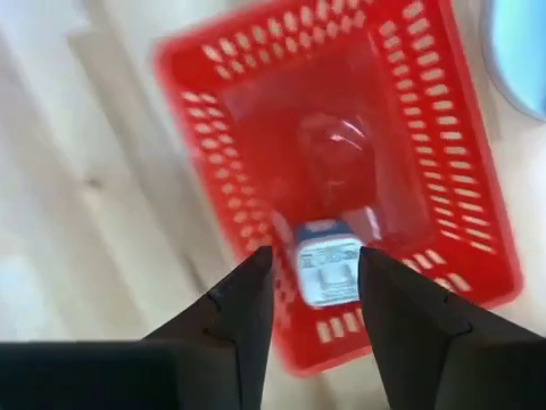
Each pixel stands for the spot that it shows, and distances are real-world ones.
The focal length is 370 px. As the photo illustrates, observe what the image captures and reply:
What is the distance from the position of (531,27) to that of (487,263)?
12.3 cm

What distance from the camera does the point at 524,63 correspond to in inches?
7.31

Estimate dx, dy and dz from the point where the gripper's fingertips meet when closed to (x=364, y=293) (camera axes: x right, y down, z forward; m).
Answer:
(0.010, 0.006, -0.009)

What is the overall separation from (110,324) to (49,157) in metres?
0.103

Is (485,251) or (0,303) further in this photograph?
(0,303)

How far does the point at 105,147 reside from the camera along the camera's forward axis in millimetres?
207

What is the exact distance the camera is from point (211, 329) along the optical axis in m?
0.062

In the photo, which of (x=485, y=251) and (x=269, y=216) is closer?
(x=485, y=251)

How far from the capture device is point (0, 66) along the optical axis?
0.198 meters

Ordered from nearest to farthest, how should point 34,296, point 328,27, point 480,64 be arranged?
point 328,27 < point 480,64 < point 34,296

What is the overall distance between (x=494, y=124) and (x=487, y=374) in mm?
193

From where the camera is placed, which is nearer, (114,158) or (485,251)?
(485,251)

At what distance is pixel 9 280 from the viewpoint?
0.222 m

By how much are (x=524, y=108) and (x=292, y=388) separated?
0.215m

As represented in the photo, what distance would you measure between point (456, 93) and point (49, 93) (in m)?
0.203

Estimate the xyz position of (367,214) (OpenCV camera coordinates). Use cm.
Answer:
(5.5, 0.6, 21.3)

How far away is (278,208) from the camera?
8.35 inches

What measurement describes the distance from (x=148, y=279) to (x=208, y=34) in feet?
0.471

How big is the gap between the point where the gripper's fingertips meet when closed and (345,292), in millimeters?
79

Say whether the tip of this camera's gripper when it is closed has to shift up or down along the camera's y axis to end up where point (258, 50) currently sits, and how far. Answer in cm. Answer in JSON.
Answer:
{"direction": "up", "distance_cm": 8.9}

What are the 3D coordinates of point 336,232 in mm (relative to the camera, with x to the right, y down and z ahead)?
(32, 14, 186)

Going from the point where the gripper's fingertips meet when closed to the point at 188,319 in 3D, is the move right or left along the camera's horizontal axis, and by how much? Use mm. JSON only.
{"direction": "left", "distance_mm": 30}

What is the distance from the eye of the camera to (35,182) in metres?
0.210

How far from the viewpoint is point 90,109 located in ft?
0.665

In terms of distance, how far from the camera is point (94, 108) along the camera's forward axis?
0.664 feet

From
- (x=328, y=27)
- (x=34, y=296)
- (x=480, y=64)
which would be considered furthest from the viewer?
(x=34, y=296)

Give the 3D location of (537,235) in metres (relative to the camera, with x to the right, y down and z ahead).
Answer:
(0.161, 0.018, 0.217)
